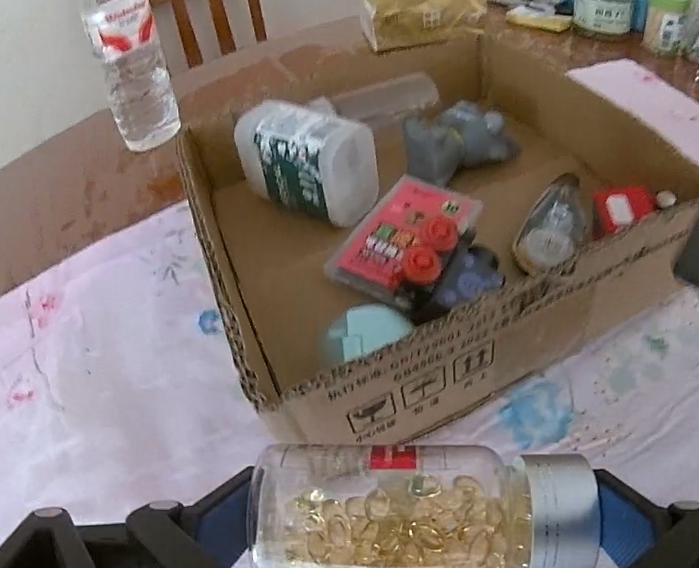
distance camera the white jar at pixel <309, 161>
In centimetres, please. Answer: 29.6
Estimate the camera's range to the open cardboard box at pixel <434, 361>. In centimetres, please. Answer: 20.1
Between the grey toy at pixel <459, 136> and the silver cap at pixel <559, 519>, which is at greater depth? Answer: grey toy
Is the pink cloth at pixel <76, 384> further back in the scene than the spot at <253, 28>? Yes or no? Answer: No.
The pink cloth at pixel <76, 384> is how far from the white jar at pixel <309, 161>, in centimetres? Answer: 19.4
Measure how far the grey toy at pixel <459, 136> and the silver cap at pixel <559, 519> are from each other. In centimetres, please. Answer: 26.6
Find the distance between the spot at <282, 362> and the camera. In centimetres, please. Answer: 26.6
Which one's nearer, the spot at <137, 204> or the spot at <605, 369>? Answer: spot at <605, 369>
